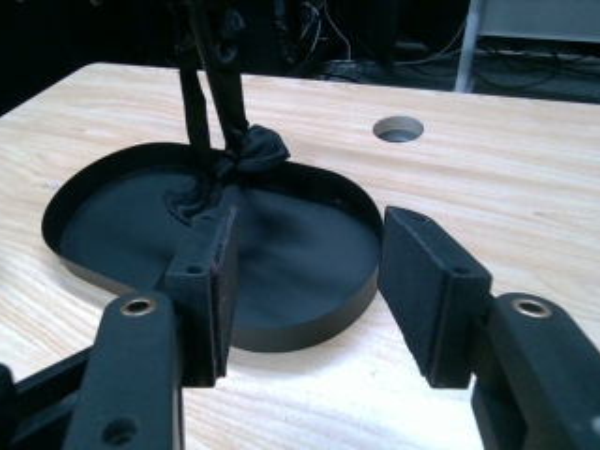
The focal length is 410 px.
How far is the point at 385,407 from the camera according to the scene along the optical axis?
228 millimetres

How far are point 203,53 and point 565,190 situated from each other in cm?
29.1

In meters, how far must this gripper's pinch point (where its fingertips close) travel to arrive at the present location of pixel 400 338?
0.168

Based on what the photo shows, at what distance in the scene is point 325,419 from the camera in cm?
22.7

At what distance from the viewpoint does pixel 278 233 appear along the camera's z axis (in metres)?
0.327

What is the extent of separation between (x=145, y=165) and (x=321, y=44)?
1646 millimetres

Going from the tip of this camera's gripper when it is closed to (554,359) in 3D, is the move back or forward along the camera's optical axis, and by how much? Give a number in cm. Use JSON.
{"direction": "back", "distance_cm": 5.5}

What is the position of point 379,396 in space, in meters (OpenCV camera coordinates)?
(0.045, 0.097, 0.233)

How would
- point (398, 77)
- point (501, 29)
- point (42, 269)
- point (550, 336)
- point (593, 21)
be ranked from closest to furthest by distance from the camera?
point (550, 336) < point (42, 269) < point (593, 21) < point (501, 29) < point (398, 77)

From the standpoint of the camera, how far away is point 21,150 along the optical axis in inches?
19.10

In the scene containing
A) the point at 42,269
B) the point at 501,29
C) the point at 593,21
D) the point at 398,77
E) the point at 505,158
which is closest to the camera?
the point at 42,269

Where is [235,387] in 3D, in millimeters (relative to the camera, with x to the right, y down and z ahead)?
(-39, 98, 244)

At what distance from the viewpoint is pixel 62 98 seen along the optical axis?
0.577 metres

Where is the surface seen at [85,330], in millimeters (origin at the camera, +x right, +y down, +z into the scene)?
(-155, 76, 284)

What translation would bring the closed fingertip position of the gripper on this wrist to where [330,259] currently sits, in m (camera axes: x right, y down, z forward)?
(0.020, 0.019, 0.189)

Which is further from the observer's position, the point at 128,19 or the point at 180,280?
the point at 128,19

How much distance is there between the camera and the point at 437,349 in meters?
0.079

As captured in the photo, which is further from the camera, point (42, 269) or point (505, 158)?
point (505, 158)

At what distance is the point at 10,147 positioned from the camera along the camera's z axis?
0.493 m

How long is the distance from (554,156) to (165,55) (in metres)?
1.487

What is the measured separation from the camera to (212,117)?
48.3 cm

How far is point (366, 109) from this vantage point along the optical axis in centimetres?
45.1

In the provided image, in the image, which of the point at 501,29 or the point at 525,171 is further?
the point at 501,29

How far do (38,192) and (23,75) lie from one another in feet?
3.282

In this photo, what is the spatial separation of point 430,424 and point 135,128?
44.1 cm

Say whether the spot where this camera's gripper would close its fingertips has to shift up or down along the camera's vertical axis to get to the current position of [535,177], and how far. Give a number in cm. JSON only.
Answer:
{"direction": "up", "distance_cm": 4.6}

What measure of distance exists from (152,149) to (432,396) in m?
0.326
